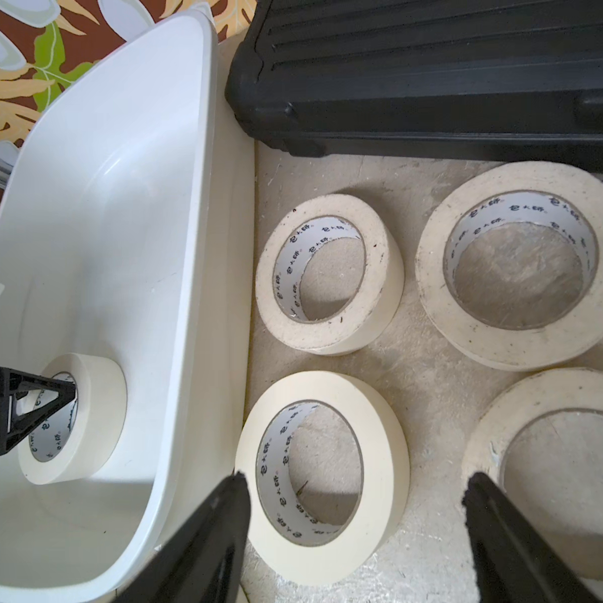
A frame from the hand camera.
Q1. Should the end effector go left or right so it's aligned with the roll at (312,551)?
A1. Left

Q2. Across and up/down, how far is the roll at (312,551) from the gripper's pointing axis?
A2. Left: 2.5 centimetres, down: 12.9 centimetres

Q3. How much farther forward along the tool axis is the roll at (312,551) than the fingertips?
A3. 5.7 centimetres

